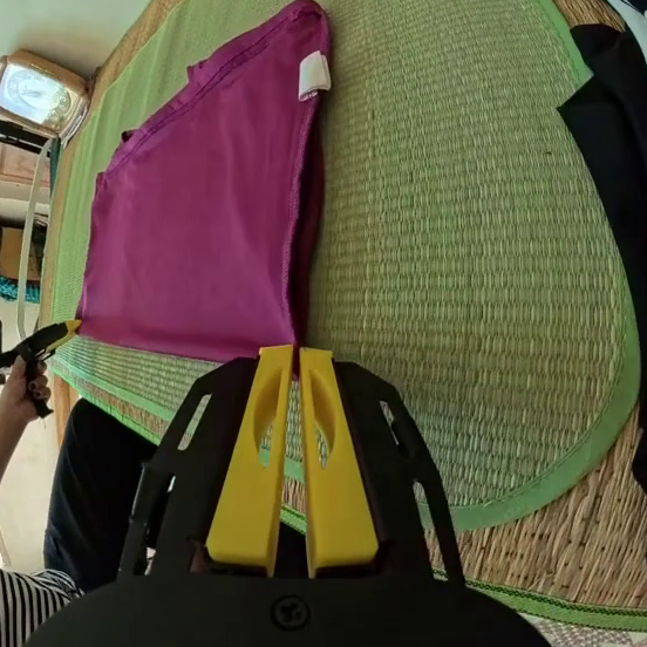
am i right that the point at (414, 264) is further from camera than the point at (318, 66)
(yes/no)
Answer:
no
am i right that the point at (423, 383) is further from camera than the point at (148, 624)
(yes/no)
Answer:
yes
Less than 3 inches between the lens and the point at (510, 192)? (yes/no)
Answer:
no
